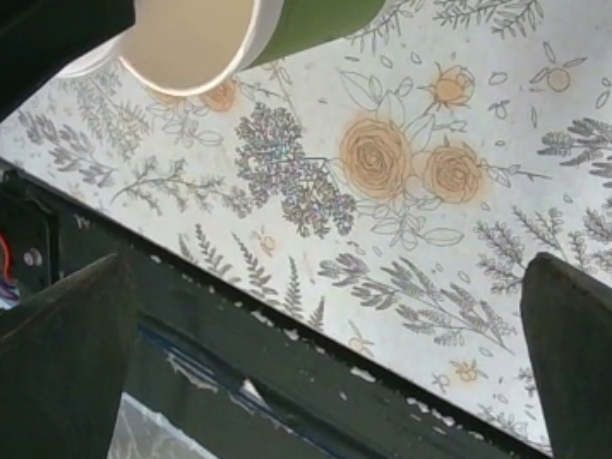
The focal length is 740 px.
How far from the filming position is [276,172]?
0.40 meters

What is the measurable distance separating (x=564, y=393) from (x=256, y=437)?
367 mm

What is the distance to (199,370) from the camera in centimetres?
48.3

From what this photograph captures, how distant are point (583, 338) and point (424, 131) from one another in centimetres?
22.7

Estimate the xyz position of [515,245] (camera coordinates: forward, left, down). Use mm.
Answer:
(320, -91, 7)

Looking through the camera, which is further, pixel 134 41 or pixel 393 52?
pixel 393 52

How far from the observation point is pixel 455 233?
13.31 inches

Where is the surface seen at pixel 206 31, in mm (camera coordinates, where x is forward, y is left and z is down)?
(251, 34, -68)

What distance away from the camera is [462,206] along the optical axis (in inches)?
13.02

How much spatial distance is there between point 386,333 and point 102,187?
0.745ft

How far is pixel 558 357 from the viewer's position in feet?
0.41

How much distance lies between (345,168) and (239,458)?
8.64 inches

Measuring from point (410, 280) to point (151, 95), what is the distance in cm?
19.3

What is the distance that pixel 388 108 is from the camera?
34.0 centimetres

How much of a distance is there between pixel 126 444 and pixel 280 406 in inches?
7.01

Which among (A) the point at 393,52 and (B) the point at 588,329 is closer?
(B) the point at 588,329

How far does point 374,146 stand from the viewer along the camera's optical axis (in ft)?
1.15

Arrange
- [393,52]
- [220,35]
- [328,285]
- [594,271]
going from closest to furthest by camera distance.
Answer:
[220,35]
[594,271]
[393,52]
[328,285]

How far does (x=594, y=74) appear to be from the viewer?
27.7 centimetres

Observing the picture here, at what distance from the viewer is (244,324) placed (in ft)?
1.47

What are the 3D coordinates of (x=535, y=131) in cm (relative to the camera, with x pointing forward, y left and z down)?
(29.8, -9.4, -4.0)

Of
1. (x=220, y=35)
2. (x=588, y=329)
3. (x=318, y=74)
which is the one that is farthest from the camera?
(x=318, y=74)

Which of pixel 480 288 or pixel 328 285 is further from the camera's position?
pixel 328 285
